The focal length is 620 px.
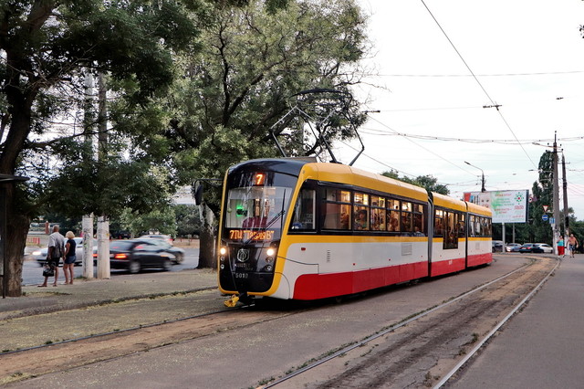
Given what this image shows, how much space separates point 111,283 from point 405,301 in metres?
9.88

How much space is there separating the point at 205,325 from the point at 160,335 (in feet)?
4.01

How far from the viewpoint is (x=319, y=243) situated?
12617mm

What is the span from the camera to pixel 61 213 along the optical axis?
589 inches

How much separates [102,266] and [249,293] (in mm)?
11610

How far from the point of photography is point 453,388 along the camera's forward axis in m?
6.46

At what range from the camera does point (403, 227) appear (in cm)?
1775

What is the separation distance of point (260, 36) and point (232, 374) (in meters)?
17.5

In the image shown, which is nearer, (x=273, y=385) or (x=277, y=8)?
(x=273, y=385)

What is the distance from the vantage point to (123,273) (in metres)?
27.0

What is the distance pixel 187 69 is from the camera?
27.0 m

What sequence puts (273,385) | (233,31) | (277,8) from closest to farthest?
(273,385)
(277,8)
(233,31)

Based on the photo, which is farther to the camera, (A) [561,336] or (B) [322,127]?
(B) [322,127]

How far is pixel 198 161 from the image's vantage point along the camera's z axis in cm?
2277

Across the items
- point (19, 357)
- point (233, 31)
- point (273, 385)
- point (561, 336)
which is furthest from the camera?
point (233, 31)

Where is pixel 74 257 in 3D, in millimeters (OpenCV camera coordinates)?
(-6814, 1986, 19328)

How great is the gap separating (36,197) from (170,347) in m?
8.52

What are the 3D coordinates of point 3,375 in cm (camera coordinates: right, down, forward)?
(-315, 198, 674)

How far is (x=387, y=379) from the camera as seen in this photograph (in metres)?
6.80

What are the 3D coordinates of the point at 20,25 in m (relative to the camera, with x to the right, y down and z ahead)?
(-5.88, -3.67, 13.38)

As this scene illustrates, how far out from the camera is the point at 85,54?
14094mm

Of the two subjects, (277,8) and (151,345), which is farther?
(277,8)

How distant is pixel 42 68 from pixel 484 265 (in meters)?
25.6
